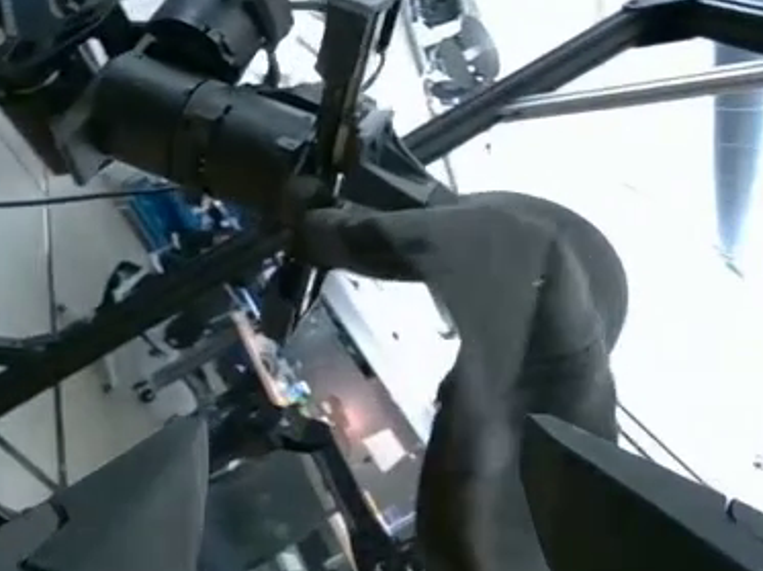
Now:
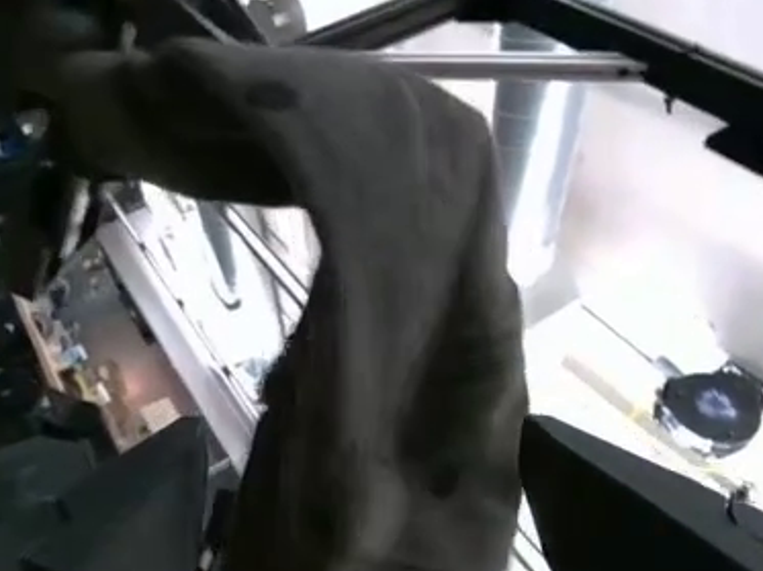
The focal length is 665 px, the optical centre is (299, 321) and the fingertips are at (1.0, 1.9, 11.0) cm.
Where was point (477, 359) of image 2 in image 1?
[563, 367]
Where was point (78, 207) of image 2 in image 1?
[310, 281]
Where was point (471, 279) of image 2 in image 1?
[551, 321]
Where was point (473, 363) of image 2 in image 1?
[561, 370]
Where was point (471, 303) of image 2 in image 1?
[554, 335]
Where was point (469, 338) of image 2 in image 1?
[557, 355]
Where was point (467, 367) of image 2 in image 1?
[557, 373]
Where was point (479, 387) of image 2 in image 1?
[568, 386]
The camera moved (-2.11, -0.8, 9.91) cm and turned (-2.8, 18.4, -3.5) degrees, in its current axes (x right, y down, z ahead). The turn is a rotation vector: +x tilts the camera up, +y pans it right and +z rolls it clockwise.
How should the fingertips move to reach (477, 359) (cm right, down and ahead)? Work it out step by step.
Match in image 1: (563, 367)
Lens distortion: small
With the camera's turn undone = (563, 367) rotated by (2.8, -18.4, 3.5) degrees = (334, 341)
Disparity in x = 334 - 477 = -143 px
Pixels from centre = 334 - 299 = 35 px
Depth = (focal length * move right - pixels from centre * move ahead) / disparity = (665 * (-2.11) - 35 * 9.91) / (-143) = (-1403.15 - 346.85) / (-143) = -1750 / (-143) = 12.2 cm
Right of the camera = (x - centre x) * depth / focal length = (477 - 299) * 12.2 / 665 = 3.3 cm
Down from the camera = (y - centre y) * depth / focal length = (359 - 321) * 12.2 / 665 = 0.7 cm
Offset = (right, down, depth) - fingertips = (3.3, 0.7, 12.2) - (1.0, 1.9, 11.0) = (2.3, -1.2, 1.2) cm
Would closing now pinch that exact spot? no
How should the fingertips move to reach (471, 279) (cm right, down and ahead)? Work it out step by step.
Match in image 1: (551, 321)
Lens distortion: small
With the camera's turn undone = (551, 321) rotated by (2.8, -18.4, 3.5) degrees = (327, 297)
Disparity in x = 327 - 471 = -144 px
Pixels from centre = 327 - 299 = 28 px
Depth = (focal length * move right - pixels from centre * move ahead) / disparity = (665 * (-2.11) - 28 * 9.91) / (-144) = (-1403.15 - 277.48) / (-144) = -1680.63 / (-144) = 11.7 cm
Right of the camera = (x - centre x) * depth / focal length = (471 - 299) * 11.7 / 665 = 3.0 cm
Down from the camera = (y - centre y) * depth / focal length = (279 - 321) * 11.7 / 665 = -0.7 cm
Offset = (right, down, depth) - fingertips = (3.0, -0.7, 11.7) - (1.0, 1.9, 11.0) = (2.0, -2.6, 0.7) cm
Would closing now pinch that exact spot? no
